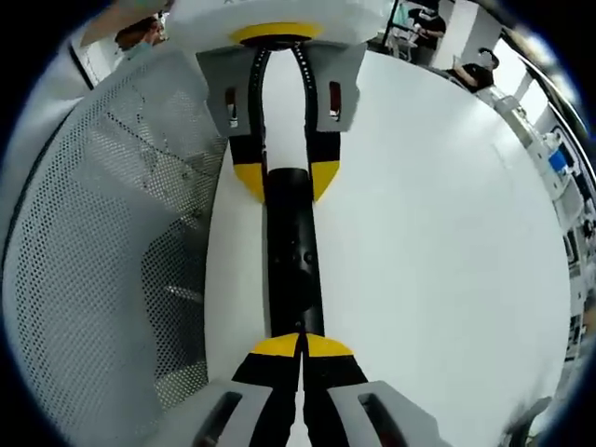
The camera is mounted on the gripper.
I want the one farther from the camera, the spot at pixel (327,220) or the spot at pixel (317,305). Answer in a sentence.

My answer is the spot at pixel (327,220).

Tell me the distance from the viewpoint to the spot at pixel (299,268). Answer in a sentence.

I'd estimate 143 mm.

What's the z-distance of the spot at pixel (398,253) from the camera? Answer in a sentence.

It's 159 mm away.

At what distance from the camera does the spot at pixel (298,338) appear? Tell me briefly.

Somewhere near 103 mm.

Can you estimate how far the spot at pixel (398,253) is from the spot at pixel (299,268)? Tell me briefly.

Looks like 89 mm.

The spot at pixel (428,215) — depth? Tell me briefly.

Roughly 174 mm from the viewpoint.

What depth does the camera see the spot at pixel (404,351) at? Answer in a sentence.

It's about 129 mm away.

